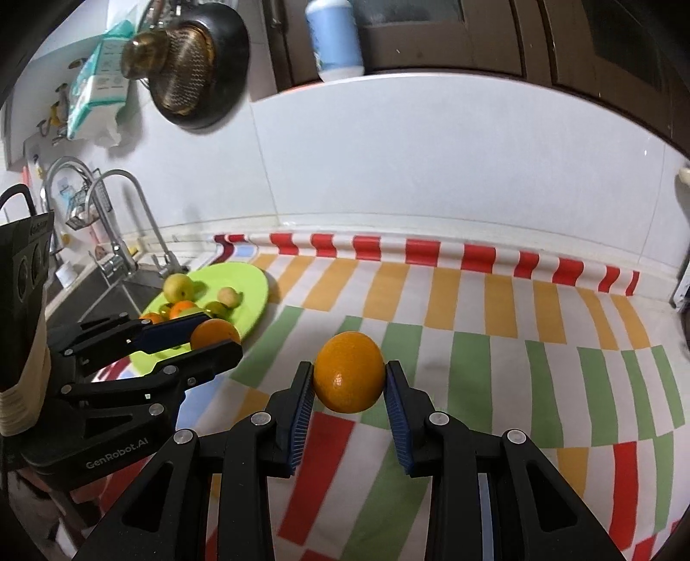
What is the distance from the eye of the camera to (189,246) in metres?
0.504

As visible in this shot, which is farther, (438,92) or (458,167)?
(458,167)

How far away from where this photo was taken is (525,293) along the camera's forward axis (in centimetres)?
27.6

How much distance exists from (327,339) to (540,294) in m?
0.266

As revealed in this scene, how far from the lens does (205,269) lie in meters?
0.387

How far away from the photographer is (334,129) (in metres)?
0.284

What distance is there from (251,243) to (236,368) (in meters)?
0.244

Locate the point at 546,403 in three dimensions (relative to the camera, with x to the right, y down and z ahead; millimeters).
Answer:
(172, 93, 171)

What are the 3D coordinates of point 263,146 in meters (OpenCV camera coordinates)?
(-0.123, -0.217, 0.327)

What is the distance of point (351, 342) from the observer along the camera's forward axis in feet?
0.372

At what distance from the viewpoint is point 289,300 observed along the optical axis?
1.073ft

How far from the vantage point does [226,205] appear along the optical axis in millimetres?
420

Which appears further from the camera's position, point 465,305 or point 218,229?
point 218,229

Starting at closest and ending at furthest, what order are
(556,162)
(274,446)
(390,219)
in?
(274,446) < (556,162) < (390,219)

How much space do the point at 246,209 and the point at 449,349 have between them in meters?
0.378

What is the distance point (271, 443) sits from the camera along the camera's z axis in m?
0.071

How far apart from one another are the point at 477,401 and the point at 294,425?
174 millimetres

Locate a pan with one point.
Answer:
(194, 78)
